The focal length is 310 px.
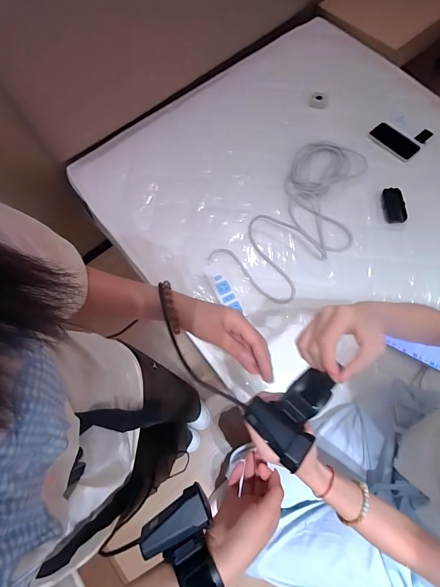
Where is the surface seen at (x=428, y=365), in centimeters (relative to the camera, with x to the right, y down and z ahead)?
(49.8, 17.1, 73.6)

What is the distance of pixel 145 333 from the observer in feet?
4.29

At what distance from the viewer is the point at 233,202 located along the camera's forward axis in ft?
3.13

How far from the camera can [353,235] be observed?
0.89 meters

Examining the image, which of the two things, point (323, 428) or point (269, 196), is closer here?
point (323, 428)

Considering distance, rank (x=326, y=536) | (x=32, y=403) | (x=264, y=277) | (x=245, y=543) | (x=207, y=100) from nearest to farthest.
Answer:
(x=32, y=403)
(x=245, y=543)
(x=326, y=536)
(x=264, y=277)
(x=207, y=100)

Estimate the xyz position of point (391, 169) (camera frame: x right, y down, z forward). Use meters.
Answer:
(0.540, -0.390, 0.969)

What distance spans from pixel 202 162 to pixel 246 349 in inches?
33.64

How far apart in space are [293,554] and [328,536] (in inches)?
3.07

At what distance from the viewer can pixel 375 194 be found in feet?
3.07

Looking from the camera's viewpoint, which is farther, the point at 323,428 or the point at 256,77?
the point at 256,77

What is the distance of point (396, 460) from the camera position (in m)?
0.58

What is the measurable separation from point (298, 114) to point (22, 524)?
1292 mm

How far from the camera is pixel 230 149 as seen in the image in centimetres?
103.9

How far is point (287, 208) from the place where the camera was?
933mm

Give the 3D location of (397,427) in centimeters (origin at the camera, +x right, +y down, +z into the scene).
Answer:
(34.9, 26.3, 60.7)

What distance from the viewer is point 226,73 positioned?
3.891 feet

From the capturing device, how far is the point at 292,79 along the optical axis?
1244 millimetres

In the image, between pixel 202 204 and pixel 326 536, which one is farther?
pixel 202 204

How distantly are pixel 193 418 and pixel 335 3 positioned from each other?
2059mm

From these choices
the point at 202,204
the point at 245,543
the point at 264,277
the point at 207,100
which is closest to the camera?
the point at 245,543

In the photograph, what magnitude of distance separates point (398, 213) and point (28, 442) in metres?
0.99

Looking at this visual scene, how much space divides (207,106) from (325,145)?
47.1cm
